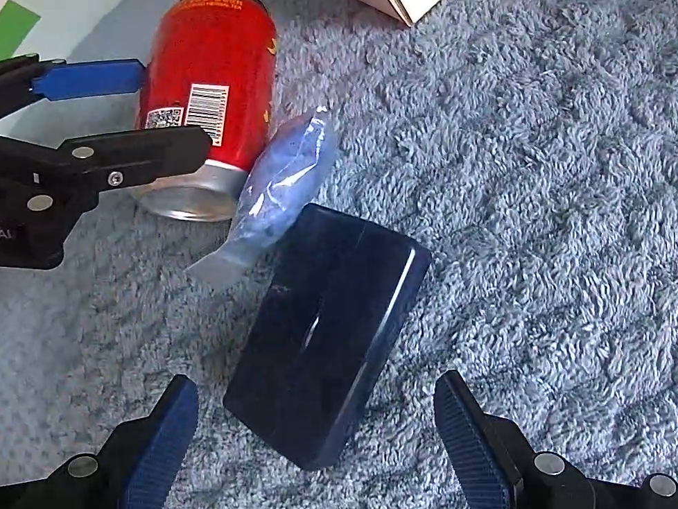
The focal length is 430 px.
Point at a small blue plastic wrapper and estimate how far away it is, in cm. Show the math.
Pixel: (285, 187)
Edge pixels: (244, 184), (296, 216)
Size in pixels = √((296 - 244)² + (216 - 184)²) = 61 px
True size ≈ 2.3 cm
Depth = focal length · true size / size in pixels = 430 · 2.3 / 61 = 16.2 cm
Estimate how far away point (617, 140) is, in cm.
11.8
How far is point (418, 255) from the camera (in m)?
0.14
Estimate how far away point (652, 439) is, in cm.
9.7
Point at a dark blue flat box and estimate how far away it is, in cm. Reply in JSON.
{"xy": [330, 356], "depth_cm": 14.7}
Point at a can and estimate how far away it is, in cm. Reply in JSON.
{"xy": [210, 93], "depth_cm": 15.7}
